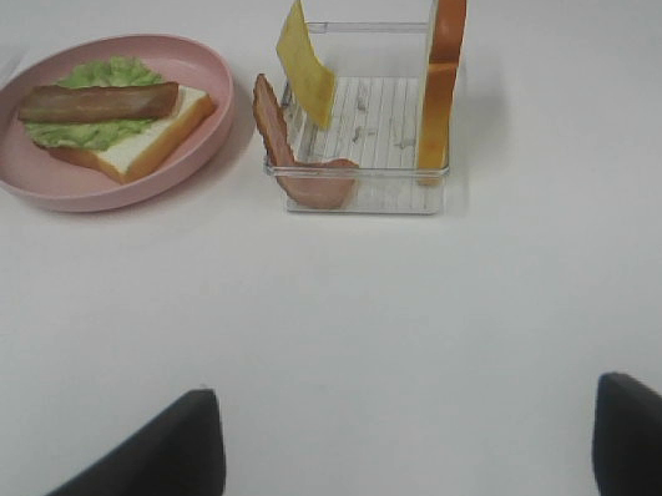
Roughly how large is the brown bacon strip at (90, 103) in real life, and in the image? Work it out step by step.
True size: about 12.0 cm
Edges: (21, 105), (174, 101)
Size in the image = sqrt((174 - 21)^2 + (105 - 101)^2) = 153 px
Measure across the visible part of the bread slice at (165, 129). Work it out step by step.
True size: about 11.3 cm
Edges: (87, 167), (215, 105)
Size in the image = sqrt((215 - 87)^2 + (167 - 105)^2) = 142 px
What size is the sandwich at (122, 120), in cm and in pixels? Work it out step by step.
True size: about 12.1 cm
Edges: (48, 84), (176, 147)
Size in the image = sqrt((176 - 48)^2 + (147 - 84)^2) = 143 px
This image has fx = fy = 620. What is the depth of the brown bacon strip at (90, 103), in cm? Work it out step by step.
Distance = focal length * true size / size in the image = 620 * 12.0 / 153 = 48.6 cm
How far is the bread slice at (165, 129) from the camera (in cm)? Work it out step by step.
Distance = focal length * true size / size in the image = 620 * 11.3 / 142 = 49.3 cm
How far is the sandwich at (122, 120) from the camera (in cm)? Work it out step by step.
Distance = focal length * true size / size in the image = 620 * 12.1 / 143 = 52.5 cm
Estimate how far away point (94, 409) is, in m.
0.374
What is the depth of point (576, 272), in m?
0.430
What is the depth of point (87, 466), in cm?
35.2
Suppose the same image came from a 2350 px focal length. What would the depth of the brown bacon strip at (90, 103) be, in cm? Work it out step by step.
Distance = focal length * true size / size in the image = 2350 * 12.0 / 153 = 184.3 cm
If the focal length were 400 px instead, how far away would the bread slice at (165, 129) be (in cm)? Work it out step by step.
Distance = focal length * true size / size in the image = 400 * 11.3 / 142 = 31.8 cm
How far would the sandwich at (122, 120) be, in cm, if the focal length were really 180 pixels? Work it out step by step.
Distance = focal length * true size / size in the image = 180 * 12.1 / 143 = 15.2 cm
